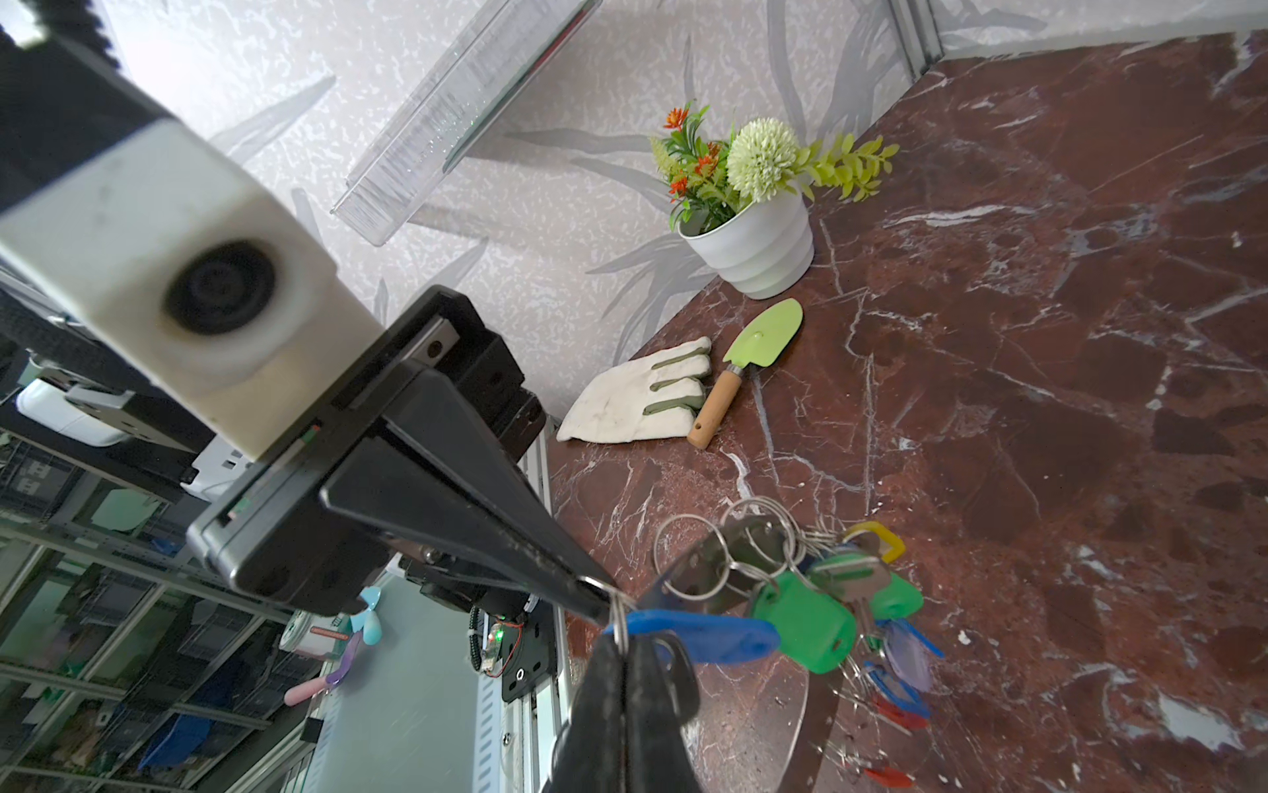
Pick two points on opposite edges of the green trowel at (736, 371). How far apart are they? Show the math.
Real size ≈ 18.7 cm
Opposite edges: (687, 435), (794, 299)
Size in pixels = √((794 - 687)² + (435 - 299)²) = 173 px
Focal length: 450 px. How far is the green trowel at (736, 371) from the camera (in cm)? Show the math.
Distance = focal length · real size / size in pixels = 450 · 18.7 / 173 = 48.6 cm
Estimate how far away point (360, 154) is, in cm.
55.5
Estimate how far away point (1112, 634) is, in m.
0.212
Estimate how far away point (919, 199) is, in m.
0.449
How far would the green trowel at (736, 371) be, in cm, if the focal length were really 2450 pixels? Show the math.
Distance = focal length · real size / size in pixels = 2450 · 18.7 / 173 = 264.8 cm
